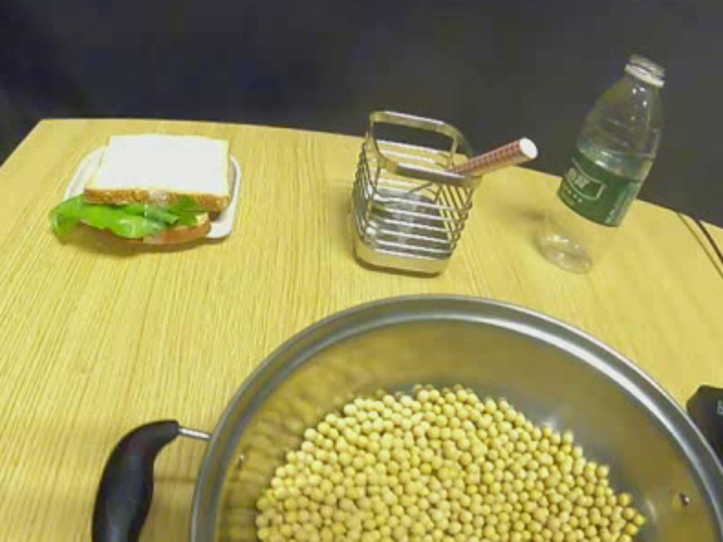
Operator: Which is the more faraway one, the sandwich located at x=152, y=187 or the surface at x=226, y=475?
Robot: The sandwich located at x=152, y=187 is further.
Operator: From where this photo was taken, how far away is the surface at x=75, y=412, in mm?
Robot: Estimated at 268 mm.
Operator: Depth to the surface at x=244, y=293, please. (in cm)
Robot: The camera is 37.4 cm from the surface at x=244, y=293.
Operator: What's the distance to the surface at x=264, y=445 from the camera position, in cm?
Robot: Its depth is about 24.8 cm.
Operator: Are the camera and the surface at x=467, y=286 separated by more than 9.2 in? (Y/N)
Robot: Y
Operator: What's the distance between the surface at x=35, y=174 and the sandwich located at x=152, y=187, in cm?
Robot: roughly 17.1 cm
